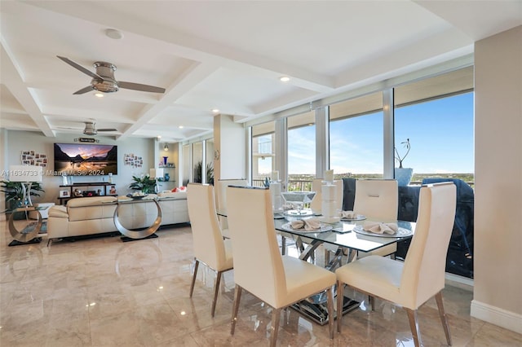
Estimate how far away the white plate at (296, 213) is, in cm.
278.5
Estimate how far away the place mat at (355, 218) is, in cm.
251.0
